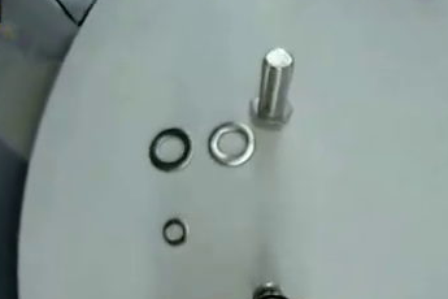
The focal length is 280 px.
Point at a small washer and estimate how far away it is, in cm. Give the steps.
Pixel: (230, 128)
Edges: (209, 144), (253, 144)
Apparent size = 253 - 209 = 44 px
Physical size ≈ 3.3 cm
Depth = focal length · physical size / apparent size = 280 · 3.3 / 44 = 21.0 cm
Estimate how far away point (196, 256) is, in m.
0.179
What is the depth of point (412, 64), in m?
0.245
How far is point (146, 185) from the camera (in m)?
0.191
